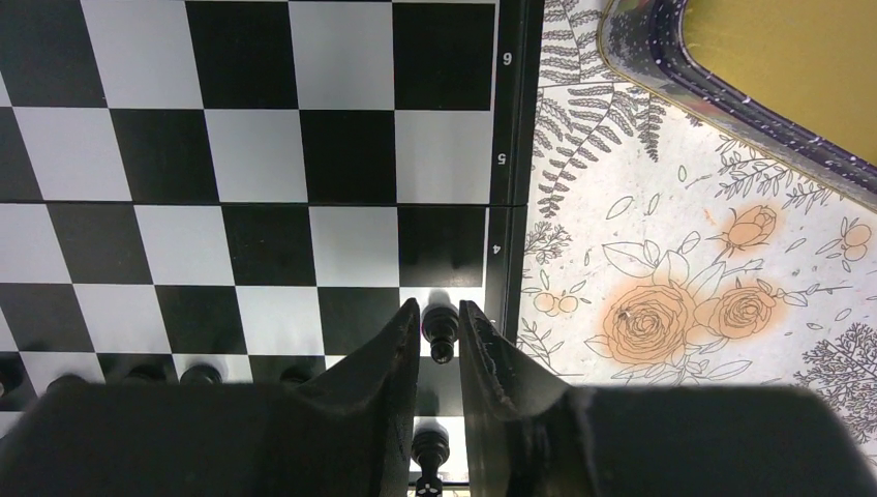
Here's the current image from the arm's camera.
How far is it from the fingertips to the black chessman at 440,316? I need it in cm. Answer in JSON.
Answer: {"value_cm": 2.4}
